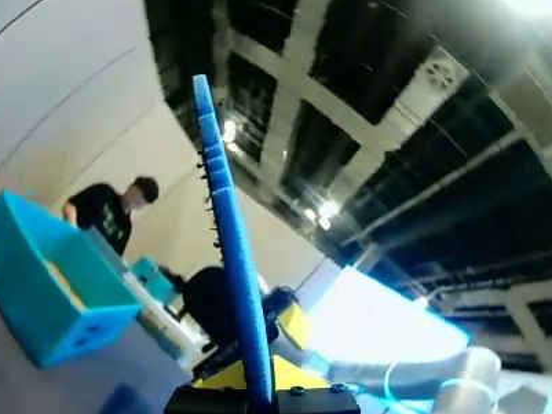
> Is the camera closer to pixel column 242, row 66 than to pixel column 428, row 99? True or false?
false
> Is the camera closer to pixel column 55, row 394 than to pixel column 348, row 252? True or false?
true
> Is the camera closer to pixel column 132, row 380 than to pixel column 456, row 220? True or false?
true
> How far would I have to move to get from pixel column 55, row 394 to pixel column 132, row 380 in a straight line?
0.29 m
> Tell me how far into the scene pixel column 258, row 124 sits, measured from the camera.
5.45 m
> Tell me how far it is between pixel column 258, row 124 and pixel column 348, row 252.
3.12 m
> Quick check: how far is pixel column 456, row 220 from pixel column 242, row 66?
4.21 m
